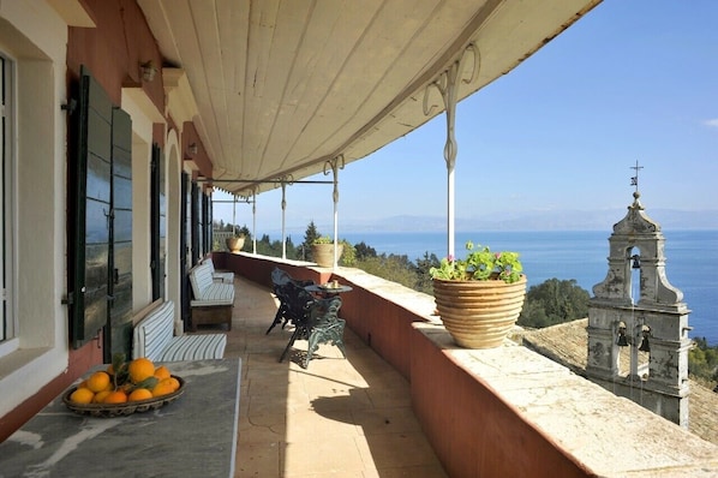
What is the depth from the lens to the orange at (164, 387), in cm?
152.7
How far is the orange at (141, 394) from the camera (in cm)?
145.0
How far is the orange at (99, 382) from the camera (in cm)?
147.9
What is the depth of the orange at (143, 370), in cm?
151.8
